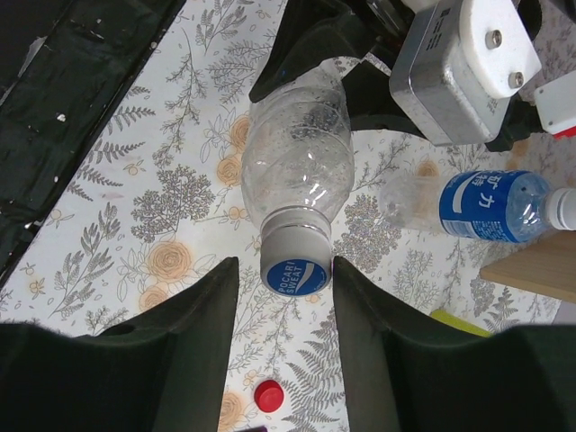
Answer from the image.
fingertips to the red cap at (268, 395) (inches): 11.4
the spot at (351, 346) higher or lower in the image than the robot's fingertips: lower
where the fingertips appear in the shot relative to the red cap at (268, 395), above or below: above
